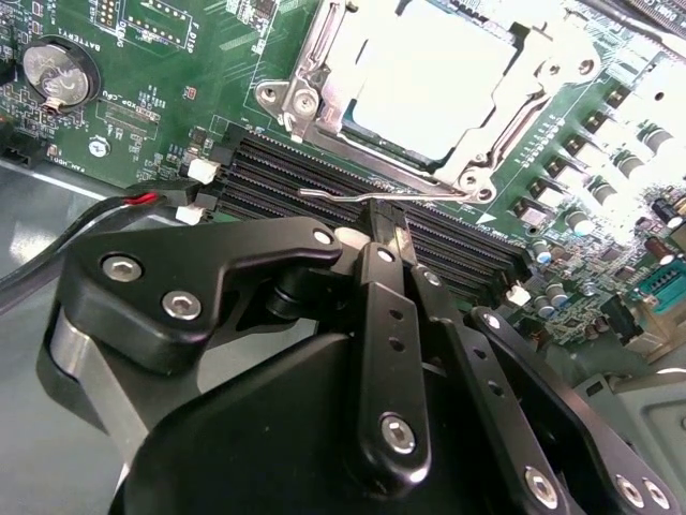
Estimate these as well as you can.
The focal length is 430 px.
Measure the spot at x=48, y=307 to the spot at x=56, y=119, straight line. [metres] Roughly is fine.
0.07 metres

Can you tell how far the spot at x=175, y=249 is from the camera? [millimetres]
Depth: 84 millimetres.

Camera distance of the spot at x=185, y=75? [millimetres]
Maybe 145 millimetres.

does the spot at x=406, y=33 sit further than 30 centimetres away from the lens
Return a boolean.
False

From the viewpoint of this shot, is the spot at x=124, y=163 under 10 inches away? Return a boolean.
True

